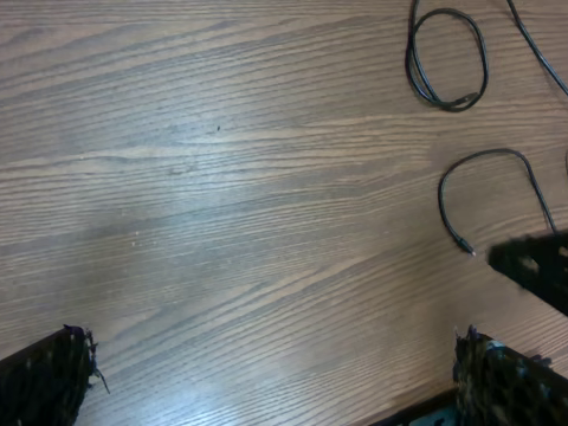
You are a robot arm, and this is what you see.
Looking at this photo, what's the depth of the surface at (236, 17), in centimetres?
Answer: 40.9 cm.
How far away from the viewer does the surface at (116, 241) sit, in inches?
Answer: 14.7 in.
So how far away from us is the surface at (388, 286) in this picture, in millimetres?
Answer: 474 mm.
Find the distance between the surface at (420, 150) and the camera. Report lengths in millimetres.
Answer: 487 mm.
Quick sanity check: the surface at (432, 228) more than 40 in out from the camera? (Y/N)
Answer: N.
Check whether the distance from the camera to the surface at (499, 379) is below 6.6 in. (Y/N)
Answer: Y.
